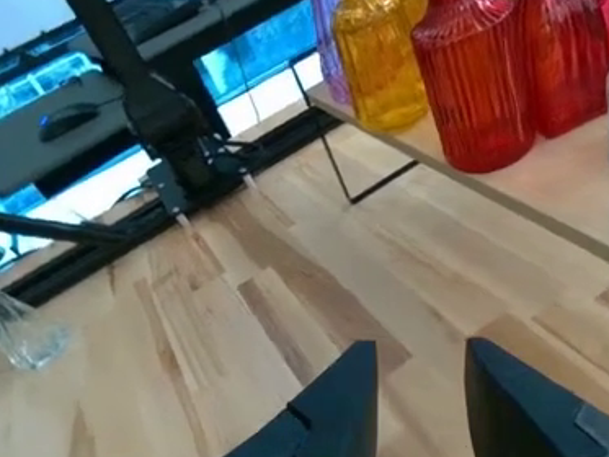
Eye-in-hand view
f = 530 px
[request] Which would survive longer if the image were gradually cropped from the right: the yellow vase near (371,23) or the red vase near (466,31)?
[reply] the yellow vase
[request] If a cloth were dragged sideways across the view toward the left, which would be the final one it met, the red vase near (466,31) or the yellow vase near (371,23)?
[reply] the yellow vase
